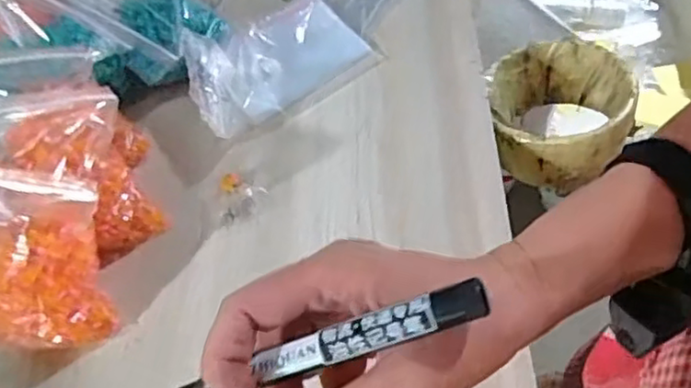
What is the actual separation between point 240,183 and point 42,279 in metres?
0.192

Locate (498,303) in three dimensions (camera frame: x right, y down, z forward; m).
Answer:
(0.059, 0.043, 0.252)

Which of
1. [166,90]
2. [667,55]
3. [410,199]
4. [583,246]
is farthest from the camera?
[667,55]

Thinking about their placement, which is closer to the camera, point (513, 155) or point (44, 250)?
point (44, 250)

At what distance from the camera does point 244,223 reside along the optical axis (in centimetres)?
68.3

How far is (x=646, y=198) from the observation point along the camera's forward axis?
0.281 meters

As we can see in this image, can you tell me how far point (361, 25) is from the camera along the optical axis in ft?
2.585

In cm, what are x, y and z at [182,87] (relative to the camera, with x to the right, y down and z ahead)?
(-18.5, -12.4, 78.3)

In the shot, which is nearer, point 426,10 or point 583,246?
point 583,246

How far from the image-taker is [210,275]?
66.6 centimetres

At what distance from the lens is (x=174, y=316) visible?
0.655 metres

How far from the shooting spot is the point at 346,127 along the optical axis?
715 mm

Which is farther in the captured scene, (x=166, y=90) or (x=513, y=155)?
(x=166, y=90)

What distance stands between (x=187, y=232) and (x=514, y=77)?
416mm

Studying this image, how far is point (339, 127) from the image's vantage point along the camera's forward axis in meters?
0.716

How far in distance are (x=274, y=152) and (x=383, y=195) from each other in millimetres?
128

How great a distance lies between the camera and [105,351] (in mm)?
650

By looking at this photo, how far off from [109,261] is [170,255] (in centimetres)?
5.8

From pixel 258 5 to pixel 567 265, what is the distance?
0.661 metres

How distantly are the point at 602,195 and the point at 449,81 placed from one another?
1.528 feet

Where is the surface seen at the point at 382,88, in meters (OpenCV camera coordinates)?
(0.042, -0.119, 0.734)

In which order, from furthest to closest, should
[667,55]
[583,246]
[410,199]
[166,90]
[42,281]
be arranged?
[667,55] > [166,90] > [410,199] > [42,281] > [583,246]

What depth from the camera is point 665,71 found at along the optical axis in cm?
131.5
